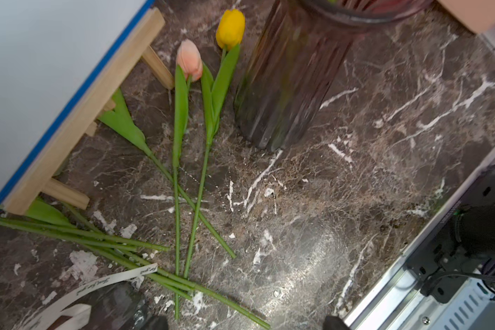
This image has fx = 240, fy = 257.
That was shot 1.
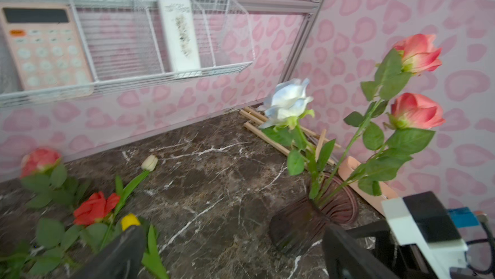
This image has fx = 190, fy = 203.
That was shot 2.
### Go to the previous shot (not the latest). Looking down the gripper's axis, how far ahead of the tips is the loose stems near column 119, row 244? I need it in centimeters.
Approximately 17.2 centimeters.

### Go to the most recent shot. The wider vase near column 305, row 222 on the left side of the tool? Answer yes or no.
No

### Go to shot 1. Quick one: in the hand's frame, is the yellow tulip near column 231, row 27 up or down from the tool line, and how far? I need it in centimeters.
The yellow tulip near column 231, row 27 is 13.2 centimeters up.

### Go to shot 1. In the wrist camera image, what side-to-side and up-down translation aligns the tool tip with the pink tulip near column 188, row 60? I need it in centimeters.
6.9 centimeters to the left and 9.6 centimeters up.

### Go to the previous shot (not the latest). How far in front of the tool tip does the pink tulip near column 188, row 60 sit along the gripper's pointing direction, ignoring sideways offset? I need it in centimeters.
Something like 26.7 centimeters.

